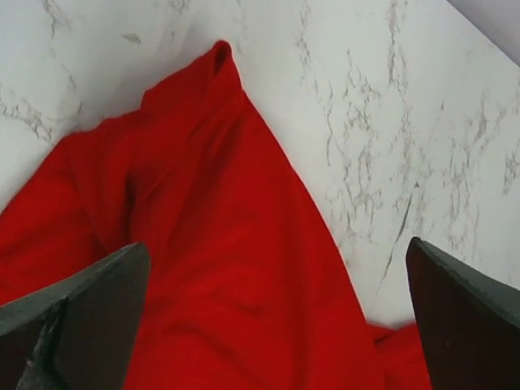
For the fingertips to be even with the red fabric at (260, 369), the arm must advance 39 mm.
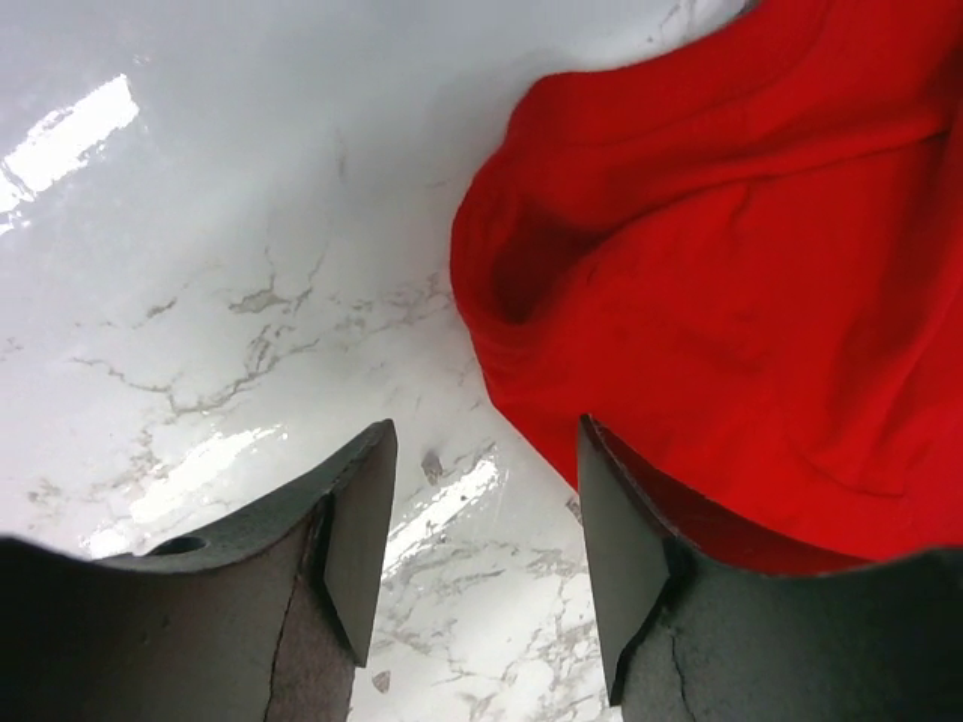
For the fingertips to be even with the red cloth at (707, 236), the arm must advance 64 mm.
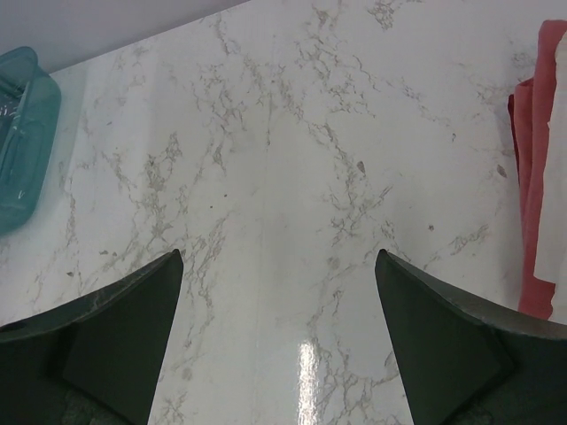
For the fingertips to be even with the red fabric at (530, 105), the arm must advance 156 mm.
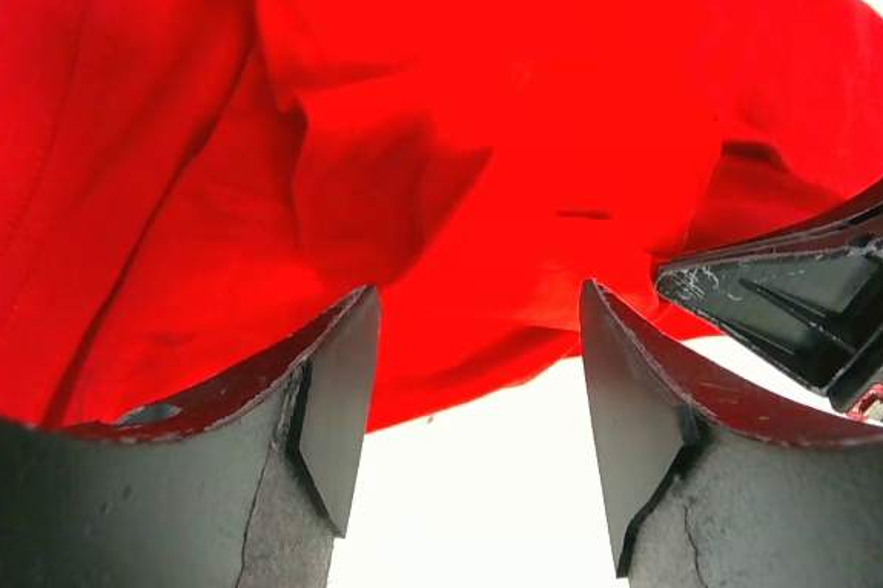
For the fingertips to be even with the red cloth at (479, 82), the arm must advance 88 mm.
